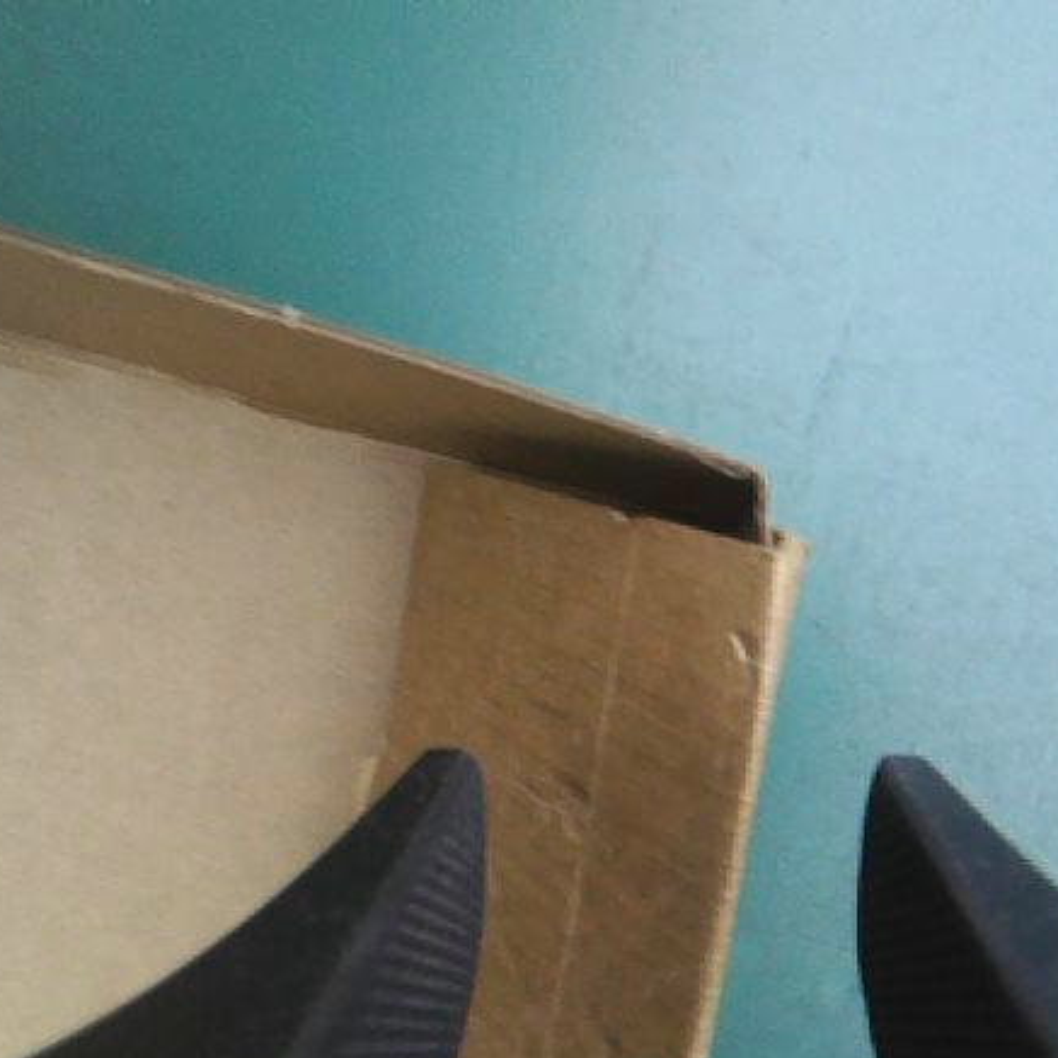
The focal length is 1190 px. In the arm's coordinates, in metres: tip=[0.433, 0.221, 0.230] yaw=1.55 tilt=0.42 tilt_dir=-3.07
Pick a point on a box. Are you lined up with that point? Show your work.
Box: at (228, 555)
Where the gripper would land: (679, 781)
Error right in the picture ≈ -0.102 m
Error up in the picture ≈ 0.031 m
Picture right, in the arm's axes = (cos(yaw), sin(yaw)) = (cos(1.55), sin(1.55)) = (0.021, 1.000)
Picture up, in the arm's axes = (-sin(yaw), cos(yaw)) = (-1.000, 0.021)
Move = error right × picture right + error up × picture up = -0.102 × (0.021, 1.000) + 0.031 × (-1.000, 0.021) = (-0.033, -0.101) m
Target = tip + move = (0.433, 0.221) + (-0.033, -0.101) = (0.400, 0.120) m
Length of the move = √((-0.033)² + (-0.101)²) = 0.106 m
Lined up (within 0.02 m)? 0.106 ≥ 0.02, so no
